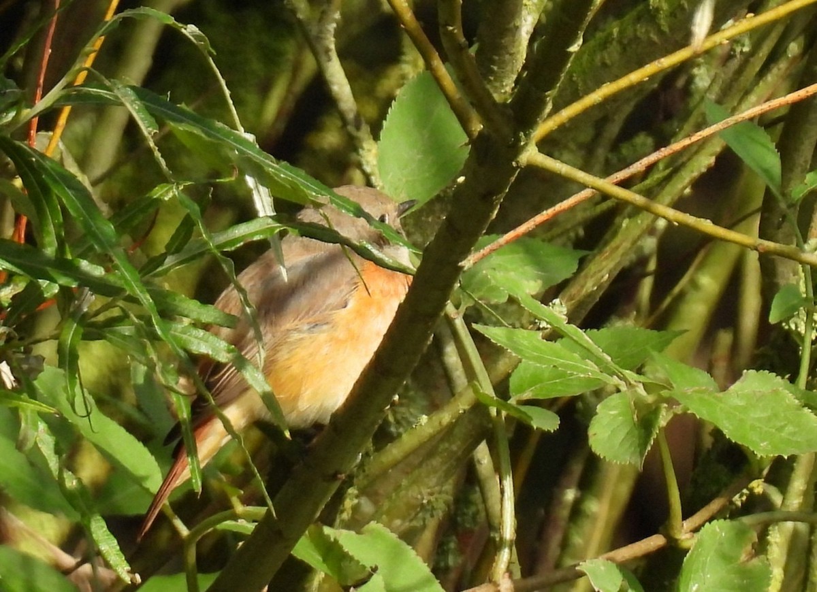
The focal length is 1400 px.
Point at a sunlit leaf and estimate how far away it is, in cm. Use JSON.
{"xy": [420, 142], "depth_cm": 42.2}
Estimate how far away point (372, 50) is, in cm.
57.6
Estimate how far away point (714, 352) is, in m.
0.581
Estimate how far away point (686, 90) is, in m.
0.567
